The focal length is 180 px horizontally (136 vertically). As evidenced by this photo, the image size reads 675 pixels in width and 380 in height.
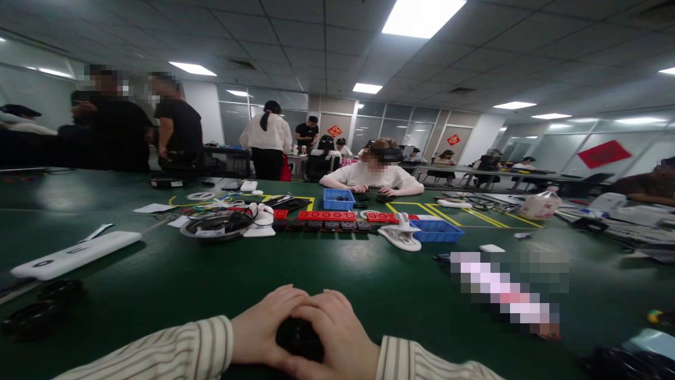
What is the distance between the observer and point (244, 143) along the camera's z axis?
2068 mm

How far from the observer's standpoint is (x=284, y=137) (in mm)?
1993

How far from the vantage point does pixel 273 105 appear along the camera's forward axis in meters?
1.922

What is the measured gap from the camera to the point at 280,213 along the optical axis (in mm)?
583

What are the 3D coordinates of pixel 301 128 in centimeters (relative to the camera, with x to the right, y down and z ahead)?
(-71.9, -163.9, 356.8)

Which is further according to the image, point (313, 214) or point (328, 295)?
point (313, 214)

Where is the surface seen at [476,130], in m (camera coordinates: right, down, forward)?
(4.790, -2.717, 6.110)

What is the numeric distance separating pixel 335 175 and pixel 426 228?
712mm

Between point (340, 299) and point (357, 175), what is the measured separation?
1001 mm

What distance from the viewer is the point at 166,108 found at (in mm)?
1538

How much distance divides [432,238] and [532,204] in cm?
70.7

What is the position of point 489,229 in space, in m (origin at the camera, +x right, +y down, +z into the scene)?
(0.598, 0.208, 0.679)

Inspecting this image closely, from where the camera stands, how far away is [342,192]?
35.10 inches

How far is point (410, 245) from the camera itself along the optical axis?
1.636 feet

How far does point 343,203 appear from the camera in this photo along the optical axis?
2.333 ft

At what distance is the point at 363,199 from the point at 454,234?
17.61 inches

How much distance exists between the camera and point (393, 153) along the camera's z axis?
0.957 m

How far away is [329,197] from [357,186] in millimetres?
192

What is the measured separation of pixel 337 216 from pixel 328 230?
7.8 cm
